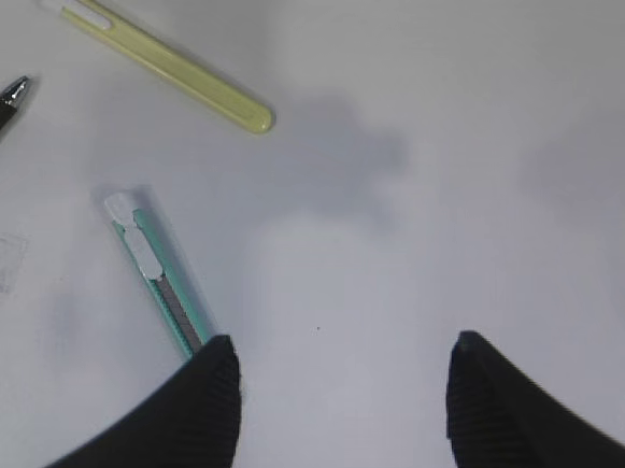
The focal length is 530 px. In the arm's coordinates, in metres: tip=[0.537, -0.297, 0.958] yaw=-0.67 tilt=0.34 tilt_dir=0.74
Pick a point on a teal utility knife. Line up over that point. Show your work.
Teal utility knife: pixel (159, 286)
Going straight down, the gripper lands at: (317, 255)
Gap right in the image ≈ -0.081 m
Gap up in the image ≈ -0.015 m
Image right, in the arm's axes = (cos(yaw), sin(yaw)) = (cos(-0.67), sin(-0.67)) = (0.784, -0.621)
Image up, in the arm's axes = (-sin(yaw), cos(yaw)) = (0.621, 0.784)
Move = gap right × image right + gap up × image up = -0.081 × (0.784, -0.621) + (-0.015) × (0.621, 0.784) = (-0.073, 0.039) m
New position = tip + move = (0.537, -0.297) + (-0.073, 0.039) = (0.464, -0.258) m
Distance to move = √((-0.073)² + 0.039²) = 0.083 m
Lined up before the move (within 0.02 m)? 0.083 ≥ 0.02, so no
